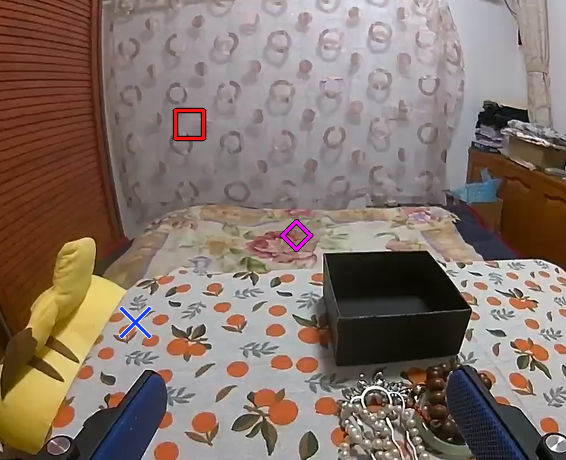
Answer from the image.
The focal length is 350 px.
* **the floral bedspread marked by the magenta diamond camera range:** 133.5 cm
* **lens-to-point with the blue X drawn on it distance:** 37.9 cm
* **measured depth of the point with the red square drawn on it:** 207.0 cm
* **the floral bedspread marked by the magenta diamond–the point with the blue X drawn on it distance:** 98.8 cm
